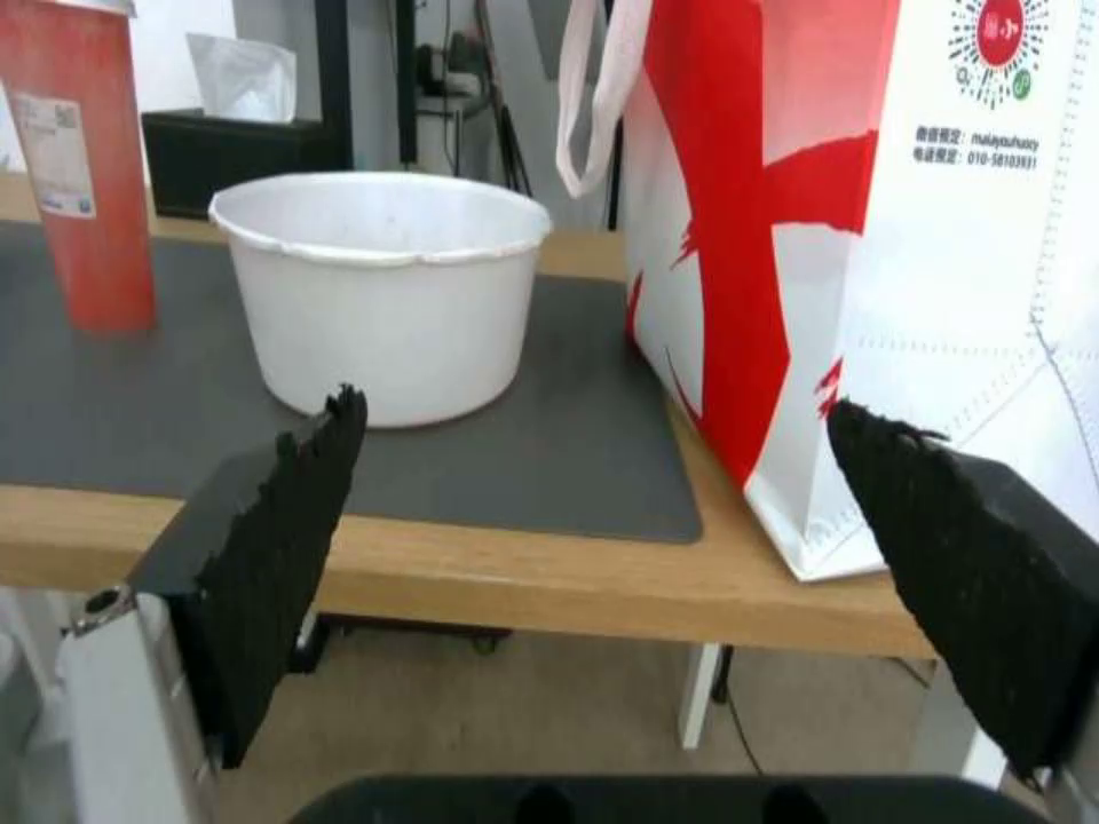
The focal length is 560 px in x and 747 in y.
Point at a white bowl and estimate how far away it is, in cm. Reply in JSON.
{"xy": [387, 284], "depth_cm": 30.5}
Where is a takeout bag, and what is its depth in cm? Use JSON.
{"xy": [860, 179], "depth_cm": 23.0}
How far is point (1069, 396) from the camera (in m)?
0.27
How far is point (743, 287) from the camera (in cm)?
27.6
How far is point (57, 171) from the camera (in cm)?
38.1
